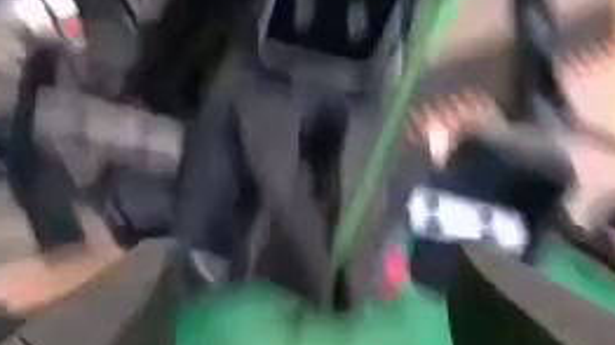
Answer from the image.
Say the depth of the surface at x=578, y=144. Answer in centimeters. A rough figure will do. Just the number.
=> 291
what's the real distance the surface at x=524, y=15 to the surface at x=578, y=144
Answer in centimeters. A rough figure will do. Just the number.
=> 52
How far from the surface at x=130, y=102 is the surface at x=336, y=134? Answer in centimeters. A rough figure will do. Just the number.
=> 7
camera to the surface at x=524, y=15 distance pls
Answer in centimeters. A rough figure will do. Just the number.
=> 285
